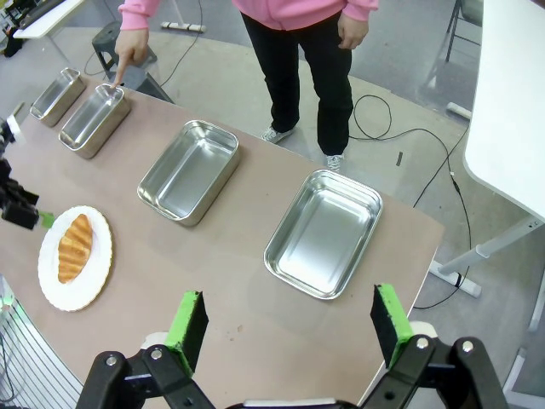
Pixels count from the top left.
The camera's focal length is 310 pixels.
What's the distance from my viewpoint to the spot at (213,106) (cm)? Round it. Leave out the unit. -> 185
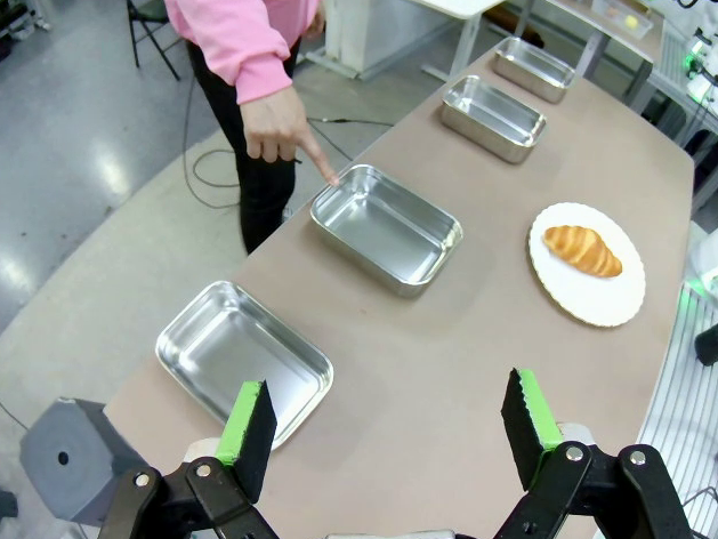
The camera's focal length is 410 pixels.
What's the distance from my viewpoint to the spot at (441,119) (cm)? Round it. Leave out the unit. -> 73
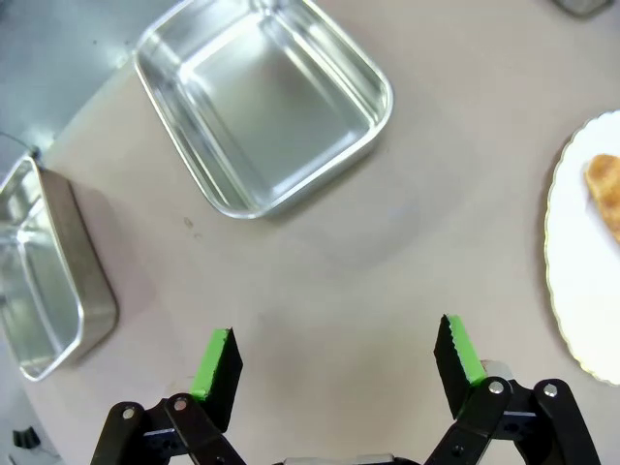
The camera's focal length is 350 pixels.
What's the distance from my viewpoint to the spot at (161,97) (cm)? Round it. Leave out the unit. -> 23
